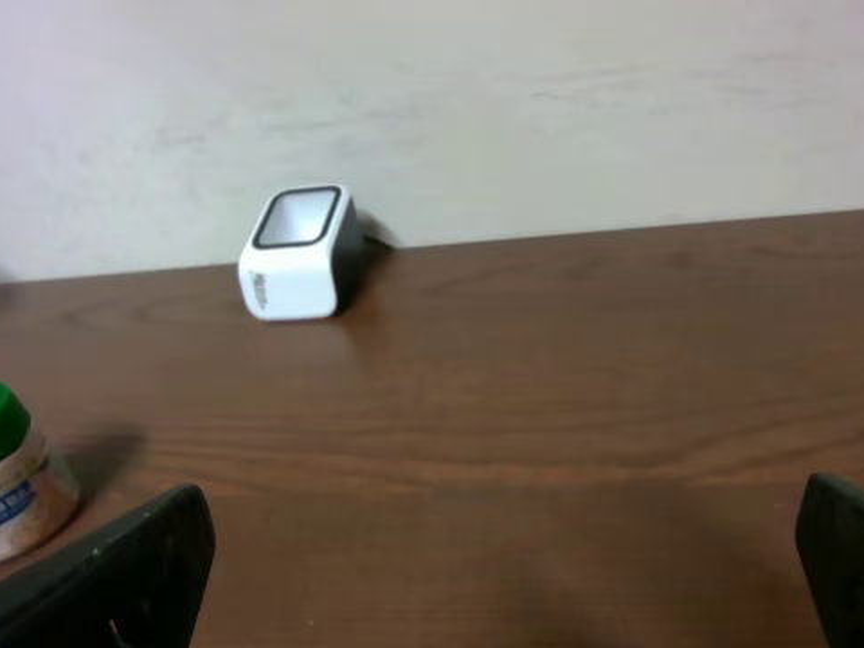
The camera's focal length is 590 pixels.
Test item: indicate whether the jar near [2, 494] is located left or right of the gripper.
left
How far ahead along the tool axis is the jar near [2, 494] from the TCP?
16.6 centimeters
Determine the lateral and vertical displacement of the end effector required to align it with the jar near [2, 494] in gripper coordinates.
left 26.0 centimeters, then down 13.8 centimeters
